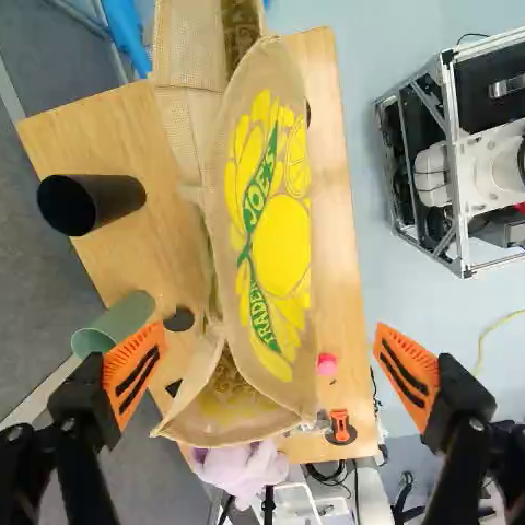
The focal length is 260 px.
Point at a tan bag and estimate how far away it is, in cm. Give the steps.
Position in the image: (272, 387)
Edges: (230, 443), (298, 75)
Apparent span = sqrt((298 - 230)^2 + (443 - 75)^2) = 374 px
True span: about 44.1 cm
Distance from the camera = focal length * true span / apparent span = 260 * 44.1 / 374 = 30.7 cm
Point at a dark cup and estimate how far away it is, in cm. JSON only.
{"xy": [76, 202], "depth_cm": 43.6}
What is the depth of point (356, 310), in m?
0.603
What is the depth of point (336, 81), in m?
0.439
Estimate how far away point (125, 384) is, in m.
0.130
